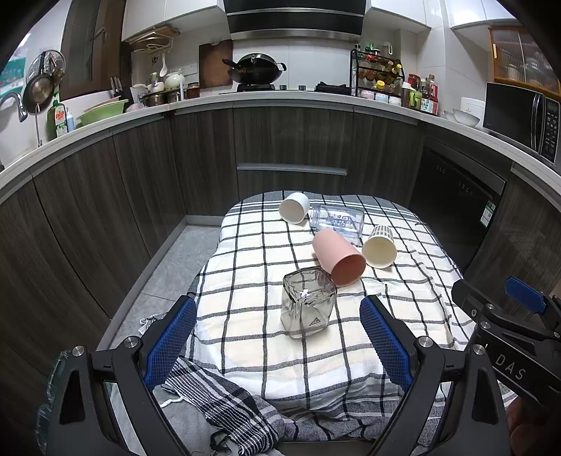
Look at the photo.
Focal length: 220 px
Tell me: the surface at (x=444, y=209) or the surface at (x=166, y=247), which is nearer the camera?
surface at (x=444, y=209)
Tell me how far into the scene the surface at (x=219, y=307) sits, measured from the camera. (Unit: millimeters) Digits only.
335
Let me know whether the surface at (x=127, y=307) is farther from the camera than 400 millimetres.
Yes
What's the z-distance of the surface at (x=154, y=149) from the camera, in millimeters? Digits only.
895
How far away does the surface at (x=332, y=154) sit from the point where this was shot, in millimeters? Digits only.
1020
depth of the surface at (x=421, y=162)
(Unit: millimeters) Digits only.
898
